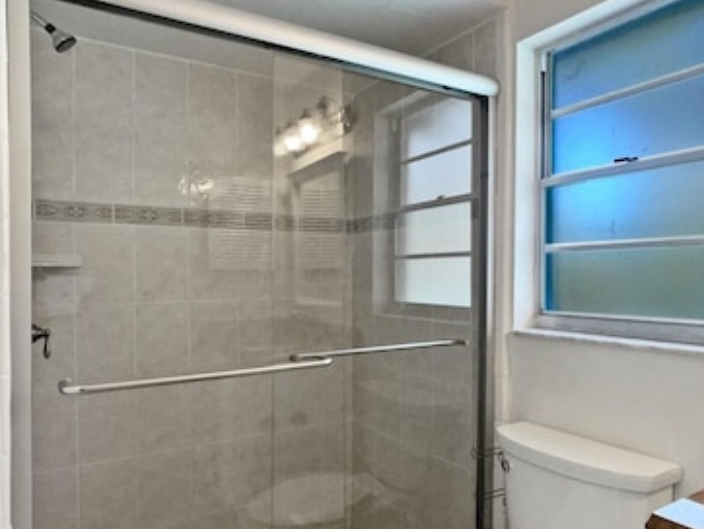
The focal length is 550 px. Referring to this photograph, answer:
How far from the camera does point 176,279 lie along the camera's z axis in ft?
6.65

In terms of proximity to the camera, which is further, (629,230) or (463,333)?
(463,333)

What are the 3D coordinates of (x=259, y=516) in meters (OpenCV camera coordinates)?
(-0.34, 0.94, 1.93)

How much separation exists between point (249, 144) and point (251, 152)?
3 centimetres

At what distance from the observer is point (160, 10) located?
1.35 m

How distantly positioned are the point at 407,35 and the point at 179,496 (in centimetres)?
190

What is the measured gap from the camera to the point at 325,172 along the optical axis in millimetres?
1906

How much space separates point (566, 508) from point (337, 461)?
88 centimetres

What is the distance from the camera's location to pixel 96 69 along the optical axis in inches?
68.9

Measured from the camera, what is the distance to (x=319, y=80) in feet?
5.80

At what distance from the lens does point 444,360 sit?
1.89 meters

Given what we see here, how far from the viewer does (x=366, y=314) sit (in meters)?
1.87

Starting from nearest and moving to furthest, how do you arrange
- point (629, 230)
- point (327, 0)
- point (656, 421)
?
point (656, 421) → point (629, 230) → point (327, 0)

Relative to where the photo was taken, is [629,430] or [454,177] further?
[454,177]

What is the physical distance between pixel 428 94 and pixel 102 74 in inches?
40.2

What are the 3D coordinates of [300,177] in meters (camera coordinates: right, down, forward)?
(-0.17, -0.28, 1.90)

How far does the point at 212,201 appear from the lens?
2.01 m

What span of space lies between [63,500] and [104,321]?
657mm

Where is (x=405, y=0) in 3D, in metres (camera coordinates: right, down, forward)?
(0.17, -0.80, 1.80)

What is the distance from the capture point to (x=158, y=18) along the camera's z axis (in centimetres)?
140

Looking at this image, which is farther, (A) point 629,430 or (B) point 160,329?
(B) point 160,329

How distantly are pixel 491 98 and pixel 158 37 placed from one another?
103 cm

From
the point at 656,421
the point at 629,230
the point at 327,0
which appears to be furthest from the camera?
the point at 327,0
